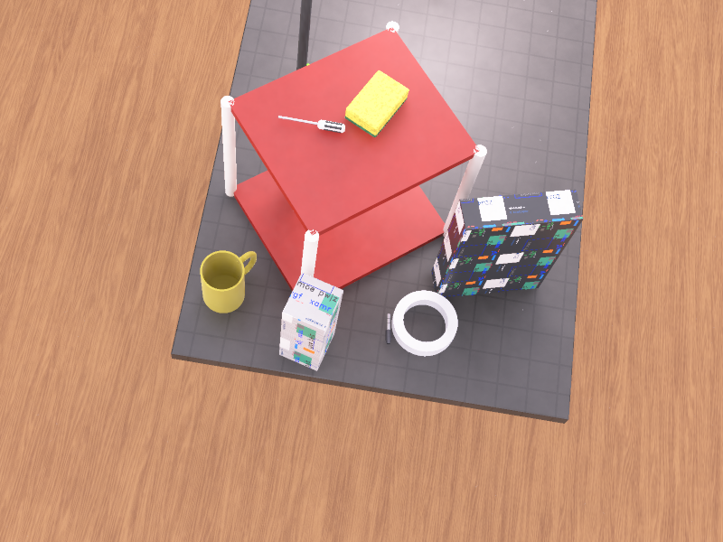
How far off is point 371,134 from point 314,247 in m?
0.197

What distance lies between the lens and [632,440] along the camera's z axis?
271.3 centimetres

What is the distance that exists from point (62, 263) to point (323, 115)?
4.411 ft

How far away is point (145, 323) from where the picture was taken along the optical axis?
2.713 m

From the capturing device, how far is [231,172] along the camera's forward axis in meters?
1.811

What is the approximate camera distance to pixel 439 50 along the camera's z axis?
2.054m

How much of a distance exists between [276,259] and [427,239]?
265 millimetres

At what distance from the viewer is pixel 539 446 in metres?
2.684

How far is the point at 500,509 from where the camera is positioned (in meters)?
2.614

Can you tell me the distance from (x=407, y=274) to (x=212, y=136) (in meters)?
1.231

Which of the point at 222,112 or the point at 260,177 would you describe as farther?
the point at 260,177

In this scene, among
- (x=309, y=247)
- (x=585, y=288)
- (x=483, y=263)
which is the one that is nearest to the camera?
(x=309, y=247)

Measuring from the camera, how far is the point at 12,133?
9.464 ft

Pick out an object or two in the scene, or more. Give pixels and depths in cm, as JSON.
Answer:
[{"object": "box", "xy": [504, 242], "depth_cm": 166.5}]

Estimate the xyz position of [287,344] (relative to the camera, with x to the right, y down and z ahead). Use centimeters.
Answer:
(-11.8, 11.8, 172.5)

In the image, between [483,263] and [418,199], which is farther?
[418,199]

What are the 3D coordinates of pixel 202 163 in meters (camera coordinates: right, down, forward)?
(-0.427, -0.288, 2.902)

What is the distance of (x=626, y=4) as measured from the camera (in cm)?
324.3
